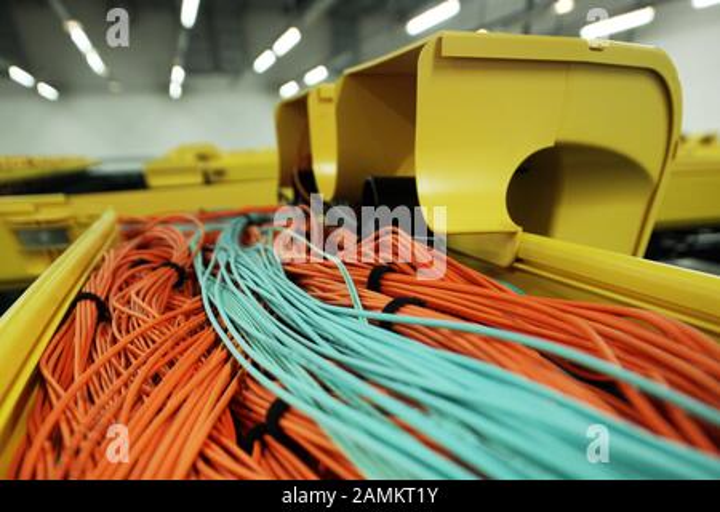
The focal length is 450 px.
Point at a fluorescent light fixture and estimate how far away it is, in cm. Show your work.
Location: (618, 23)
Endpoints: (581, 34), (653, 13)
Apparent size = √((653 - 581)² + (34 - 13)²) = 75 px
True size ≈ 75.0 cm
Depth = focal length × true size / apparent size = 450 × 75.0 / 75 = 450.0 cm
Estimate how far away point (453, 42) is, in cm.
71.9
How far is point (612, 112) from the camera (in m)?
0.84
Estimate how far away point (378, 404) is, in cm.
55.1
